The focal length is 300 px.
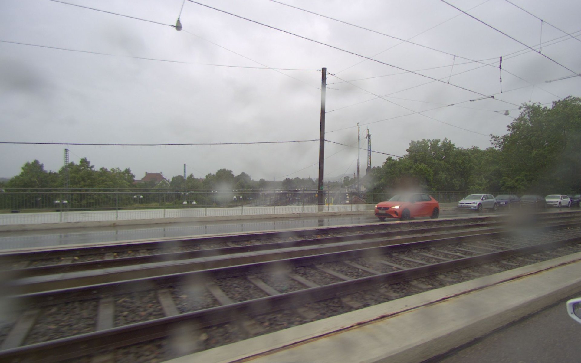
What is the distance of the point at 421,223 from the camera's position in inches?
463

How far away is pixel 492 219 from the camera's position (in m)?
12.0

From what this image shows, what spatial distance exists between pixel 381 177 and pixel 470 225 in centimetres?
2626

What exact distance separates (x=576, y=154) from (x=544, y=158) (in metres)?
4.90

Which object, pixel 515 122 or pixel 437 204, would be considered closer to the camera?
pixel 437 204

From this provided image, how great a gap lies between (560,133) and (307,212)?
4919 centimetres

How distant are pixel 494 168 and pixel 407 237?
54.2m

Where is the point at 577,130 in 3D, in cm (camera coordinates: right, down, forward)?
(4176, -747, 4371)

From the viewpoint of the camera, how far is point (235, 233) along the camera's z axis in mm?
7910

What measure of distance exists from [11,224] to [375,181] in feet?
109

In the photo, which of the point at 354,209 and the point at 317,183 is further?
the point at 317,183

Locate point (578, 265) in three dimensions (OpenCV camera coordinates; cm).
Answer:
(503, 139, 525)

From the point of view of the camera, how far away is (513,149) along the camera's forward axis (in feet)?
162

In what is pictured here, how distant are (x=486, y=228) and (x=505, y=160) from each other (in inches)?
2098

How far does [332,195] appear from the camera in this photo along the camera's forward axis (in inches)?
1012

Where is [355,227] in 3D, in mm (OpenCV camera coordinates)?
(2153, 1418, 10173)

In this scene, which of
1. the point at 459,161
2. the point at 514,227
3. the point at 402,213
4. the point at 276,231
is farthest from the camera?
the point at 459,161

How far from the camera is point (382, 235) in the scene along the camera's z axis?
766cm

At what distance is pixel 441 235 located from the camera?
8608 millimetres

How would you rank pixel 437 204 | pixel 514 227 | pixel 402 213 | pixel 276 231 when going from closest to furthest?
pixel 276 231 → pixel 514 227 → pixel 402 213 → pixel 437 204

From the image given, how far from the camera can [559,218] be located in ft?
43.3

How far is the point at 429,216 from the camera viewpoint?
1425cm
